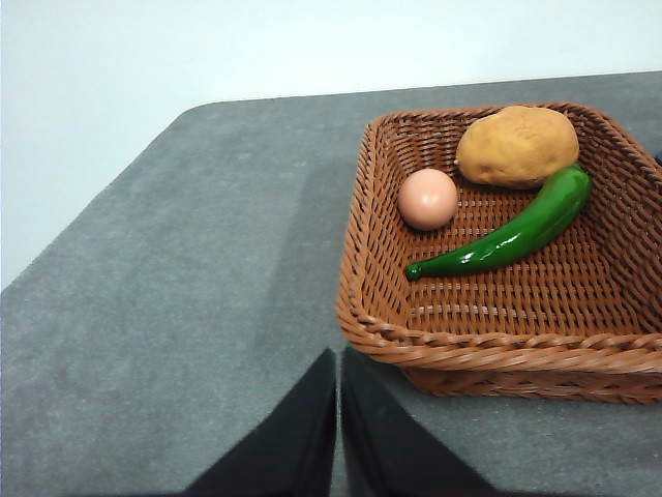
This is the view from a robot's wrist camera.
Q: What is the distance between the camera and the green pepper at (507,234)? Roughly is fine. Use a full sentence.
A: From where the picture was taken, the green pepper at (507,234) is about 12 inches away.
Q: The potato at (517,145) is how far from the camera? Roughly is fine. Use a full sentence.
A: Relative to the camera, the potato at (517,145) sits at a depth of 14 inches.
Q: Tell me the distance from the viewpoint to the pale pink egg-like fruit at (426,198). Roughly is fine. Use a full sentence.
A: The estimated depth of the pale pink egg-like fruit at (426,198) from the camera is 13 inches.
